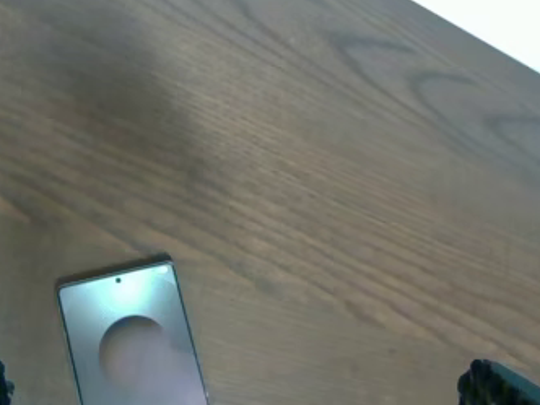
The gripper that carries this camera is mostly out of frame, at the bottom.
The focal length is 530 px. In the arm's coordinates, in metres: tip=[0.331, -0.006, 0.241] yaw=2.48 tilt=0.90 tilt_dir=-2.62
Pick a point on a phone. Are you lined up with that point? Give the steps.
Phone: pixel (129, 340)
Going straight down, the gripper lands at: (46, 393)
Gap right in the image ≈ 0.044 m
Gap up in the image ≈ 0.032 m
Image right, in the arm's axes = (cos(yaw), sin(yaw)) = (cos(2.48), sin(2.48)) = (-0.789, 0.614)
Image up, in the arm's axes = (-sin(yaw), cos(yaw)) = (-0.614, -0.789)
Move = gap right * image right + gap up * image up = 0.044 * (-0.789, 0.614) + 0.032 * (-0.614, -0.789) = (-0.054, 0.002) m
Target = tip + move = (0.331, -0.006) + (-0.054, 0.002) = (0.277, -0.004) m
Length of the move = sqrt((-0.054)^2 + 0.002^2) = 0.054 m
Lined up (within 0.02 m)? 0.054 >= 0.02, so no
